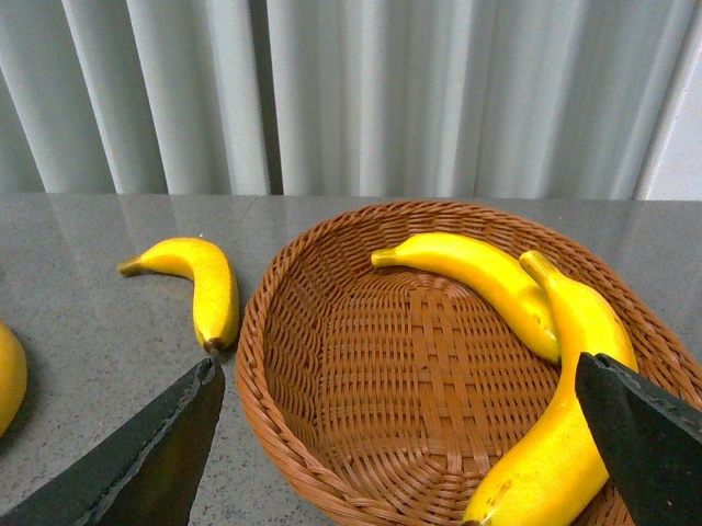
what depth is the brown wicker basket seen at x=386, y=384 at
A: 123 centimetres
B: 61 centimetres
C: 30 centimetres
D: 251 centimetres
C
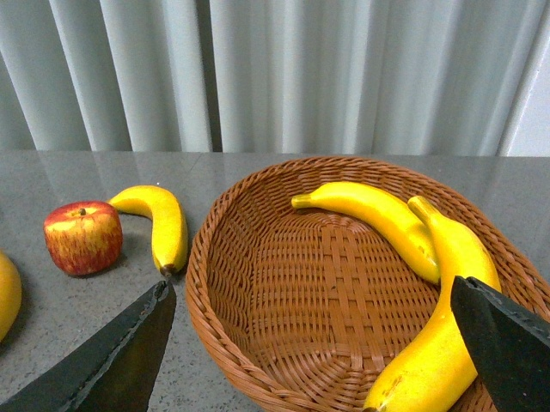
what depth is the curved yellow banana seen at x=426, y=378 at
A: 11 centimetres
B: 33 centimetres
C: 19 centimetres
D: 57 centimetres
C
